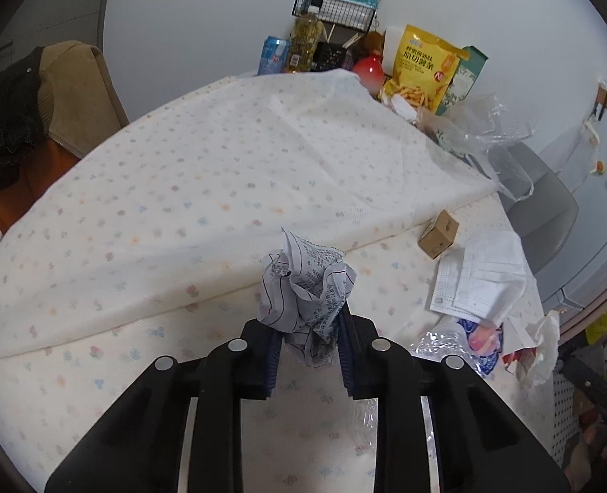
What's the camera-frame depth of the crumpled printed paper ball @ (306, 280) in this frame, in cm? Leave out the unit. 9.8
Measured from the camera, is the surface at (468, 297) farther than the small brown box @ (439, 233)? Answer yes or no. No.
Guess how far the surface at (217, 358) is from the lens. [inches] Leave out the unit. 2.7
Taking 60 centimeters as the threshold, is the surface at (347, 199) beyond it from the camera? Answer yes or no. No.
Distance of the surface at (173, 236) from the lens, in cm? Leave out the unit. 17.0
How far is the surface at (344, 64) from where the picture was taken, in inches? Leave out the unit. 24.2
